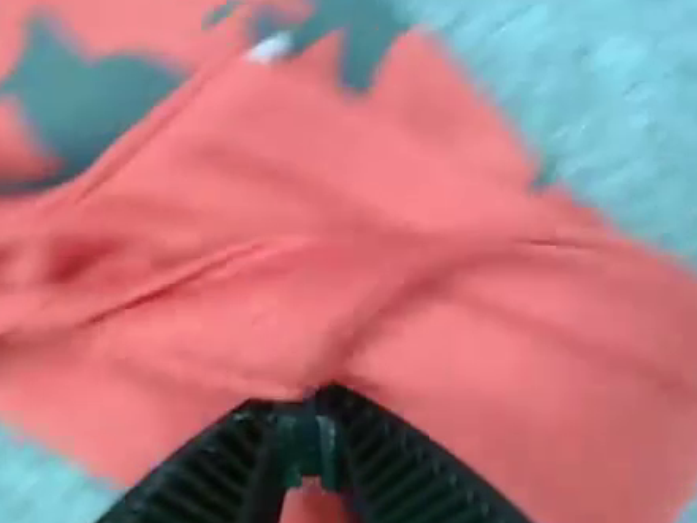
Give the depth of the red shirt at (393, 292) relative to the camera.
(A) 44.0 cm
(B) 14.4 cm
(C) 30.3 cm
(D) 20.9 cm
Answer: B
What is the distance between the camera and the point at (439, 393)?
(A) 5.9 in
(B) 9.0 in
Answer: A
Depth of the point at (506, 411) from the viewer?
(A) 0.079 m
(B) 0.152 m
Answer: B
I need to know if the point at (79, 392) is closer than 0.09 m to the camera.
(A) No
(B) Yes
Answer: A
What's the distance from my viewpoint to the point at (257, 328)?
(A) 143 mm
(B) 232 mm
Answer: A
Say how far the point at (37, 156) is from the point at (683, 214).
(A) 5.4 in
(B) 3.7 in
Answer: A
